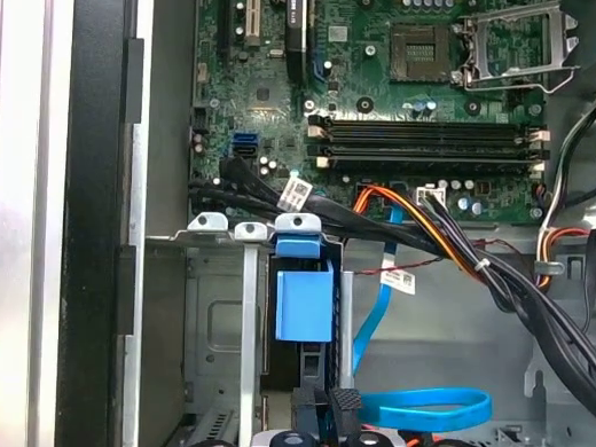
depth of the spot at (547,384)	26 cm
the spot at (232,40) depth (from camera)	32 cm
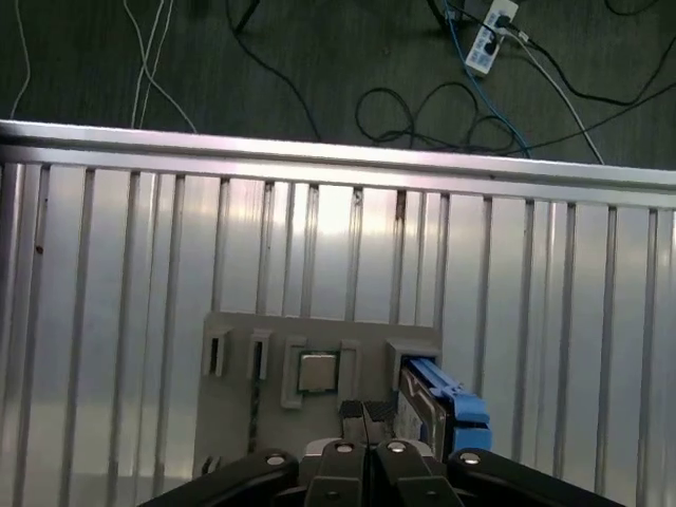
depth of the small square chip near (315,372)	36 cm
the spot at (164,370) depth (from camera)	37 cm
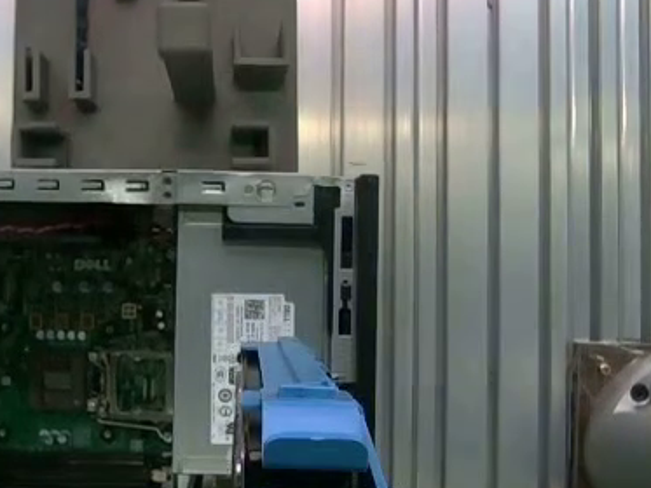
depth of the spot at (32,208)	34 cm
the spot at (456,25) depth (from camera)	55 cm
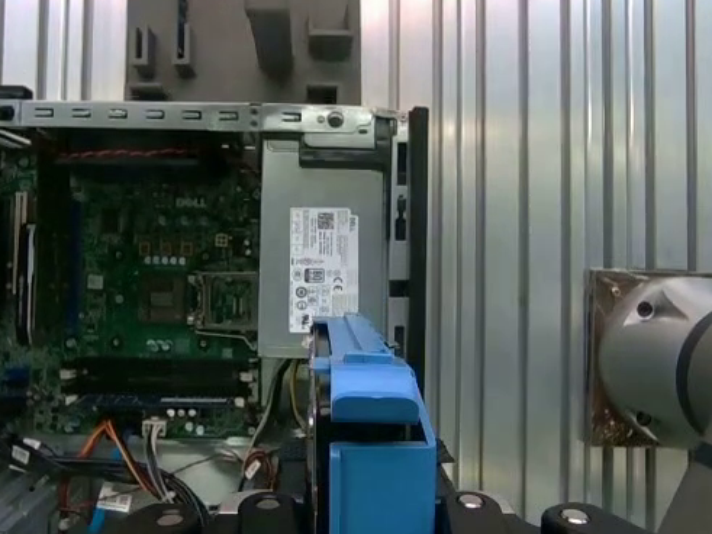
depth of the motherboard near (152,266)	49 cm
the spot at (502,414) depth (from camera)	53 cm
